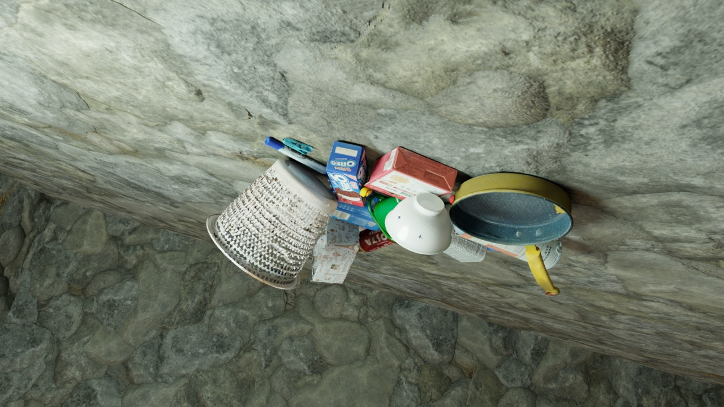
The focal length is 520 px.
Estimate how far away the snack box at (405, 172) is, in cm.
89.1
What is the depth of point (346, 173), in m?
0.928
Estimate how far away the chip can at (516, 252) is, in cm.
102.6
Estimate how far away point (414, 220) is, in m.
0.832
